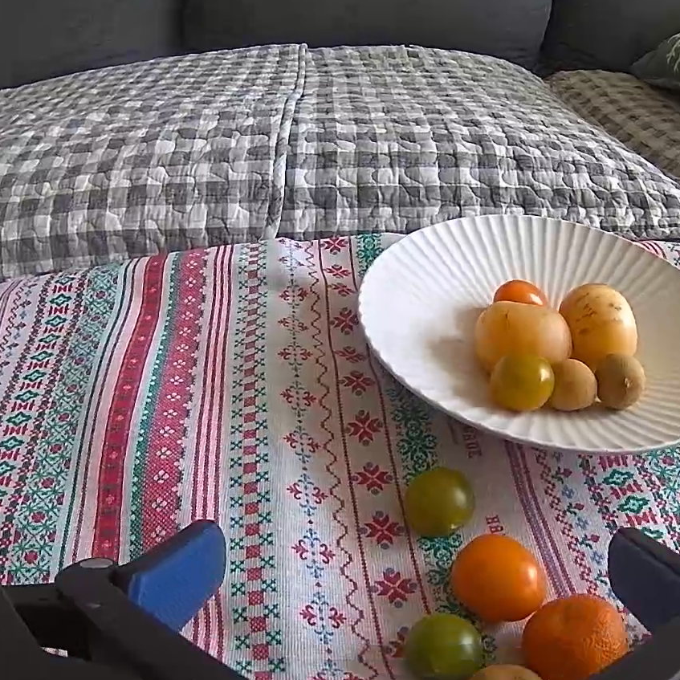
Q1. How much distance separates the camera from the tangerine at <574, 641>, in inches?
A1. Roughly 7.3 in from the viewpoint.

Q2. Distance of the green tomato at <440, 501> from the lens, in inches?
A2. Roughly 9.5 in from the viewpoint.

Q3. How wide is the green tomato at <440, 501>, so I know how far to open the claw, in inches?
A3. 1.2 in

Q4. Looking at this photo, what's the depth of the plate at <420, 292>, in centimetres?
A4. Close to 34.0 cm.

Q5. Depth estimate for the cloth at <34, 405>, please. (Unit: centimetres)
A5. It's about 28.4 cm away.

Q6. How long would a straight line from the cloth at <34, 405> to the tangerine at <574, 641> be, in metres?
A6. About 0.293 m, straight-line.

